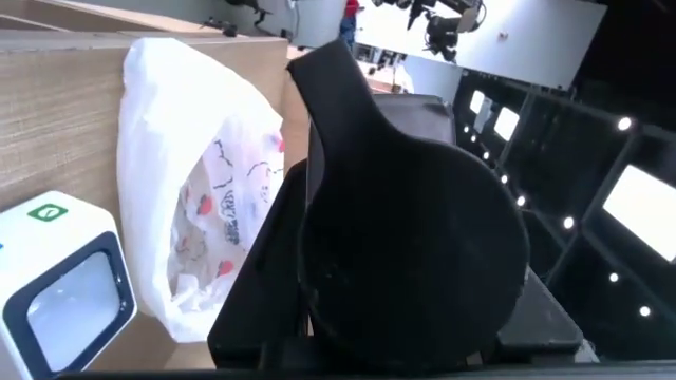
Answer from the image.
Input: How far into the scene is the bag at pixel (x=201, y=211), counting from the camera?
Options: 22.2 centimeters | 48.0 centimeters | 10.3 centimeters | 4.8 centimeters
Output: 48.0 centimeters
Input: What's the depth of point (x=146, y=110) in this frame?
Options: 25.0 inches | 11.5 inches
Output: 11.5 inches
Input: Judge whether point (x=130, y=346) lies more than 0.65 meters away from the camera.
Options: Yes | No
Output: No
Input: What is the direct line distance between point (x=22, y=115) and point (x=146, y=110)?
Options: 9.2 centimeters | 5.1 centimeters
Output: 9.2 centimeters
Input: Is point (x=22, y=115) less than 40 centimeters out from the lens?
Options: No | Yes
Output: Yes
